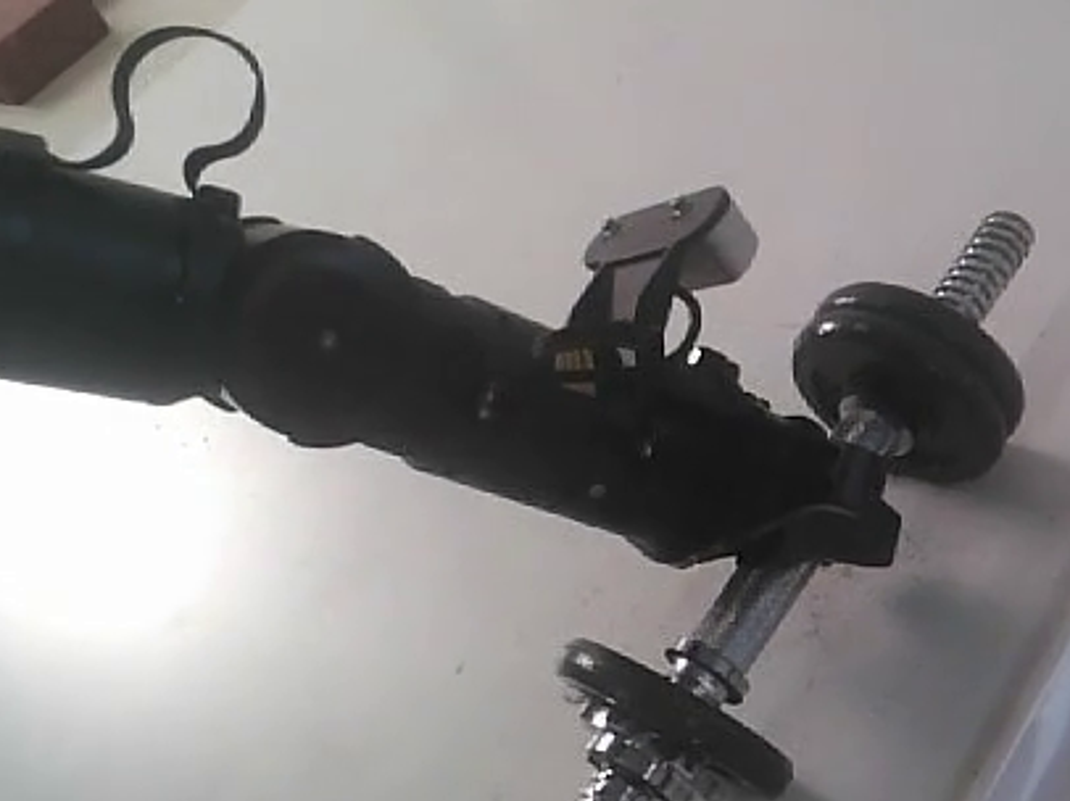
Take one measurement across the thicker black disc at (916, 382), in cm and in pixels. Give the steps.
Physical size ≈ 8.4 cm
Edge pixels: (814, 312), (1005, 444)
Size in pixels = √((1005 - 814)² + (444 - 312)²) = 232 px
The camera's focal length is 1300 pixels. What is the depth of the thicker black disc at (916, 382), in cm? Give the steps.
Depth = focal length · physical size / size in pixels = 1300 · 8.4 / 232 = 47.1 cm
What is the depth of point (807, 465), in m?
0.437
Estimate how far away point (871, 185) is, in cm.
68.0
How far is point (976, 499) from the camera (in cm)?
52.4
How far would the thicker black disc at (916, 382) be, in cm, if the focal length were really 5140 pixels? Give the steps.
Depth = focal length · physical size / size in pixels = 5140 · 8.4 / 232 = 186.1 cm
